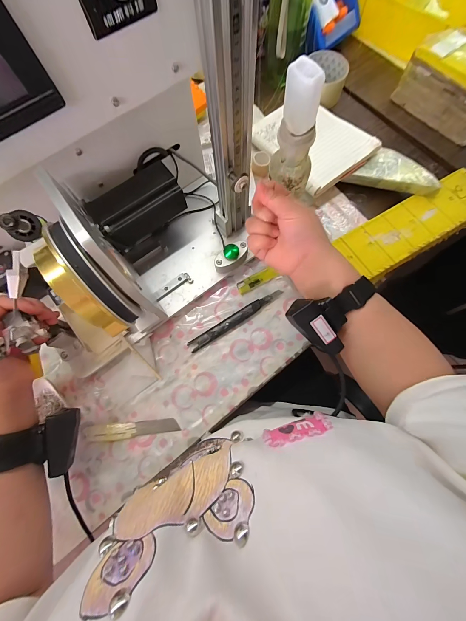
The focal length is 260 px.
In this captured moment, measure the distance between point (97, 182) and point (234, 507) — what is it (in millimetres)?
397

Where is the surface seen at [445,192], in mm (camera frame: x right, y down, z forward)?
(349, -193, 421)

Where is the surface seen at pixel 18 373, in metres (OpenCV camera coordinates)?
(-0.244, 0.072, 0.293)

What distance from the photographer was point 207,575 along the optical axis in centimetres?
16.9

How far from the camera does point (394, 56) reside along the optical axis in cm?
53.5

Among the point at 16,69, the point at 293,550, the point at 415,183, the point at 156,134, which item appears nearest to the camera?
the point at 293,550

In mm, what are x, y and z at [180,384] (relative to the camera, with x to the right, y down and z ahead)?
(-77, 109, 380)

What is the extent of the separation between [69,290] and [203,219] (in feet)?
0.847

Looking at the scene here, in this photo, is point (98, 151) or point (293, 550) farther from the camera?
point (98, 151)

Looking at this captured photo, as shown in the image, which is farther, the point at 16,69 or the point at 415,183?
the point at 415,183

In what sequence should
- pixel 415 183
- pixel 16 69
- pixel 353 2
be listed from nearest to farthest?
pixel 16 69 → pixel 415 183 → pixel 353 2

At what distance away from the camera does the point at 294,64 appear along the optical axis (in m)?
0.221

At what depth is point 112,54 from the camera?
22.0 cm

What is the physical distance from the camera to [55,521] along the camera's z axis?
32.2cm

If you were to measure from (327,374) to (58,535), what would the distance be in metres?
0.453

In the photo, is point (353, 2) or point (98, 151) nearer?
point (98, 151)

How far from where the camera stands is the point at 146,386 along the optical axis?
37.8 centimetres

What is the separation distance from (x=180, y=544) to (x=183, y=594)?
35mm

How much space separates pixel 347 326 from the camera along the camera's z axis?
291mm

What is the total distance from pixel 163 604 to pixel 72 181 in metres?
0.401

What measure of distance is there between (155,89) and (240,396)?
379mm

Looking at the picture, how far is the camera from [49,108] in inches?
8.51

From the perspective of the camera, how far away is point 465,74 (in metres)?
0.391
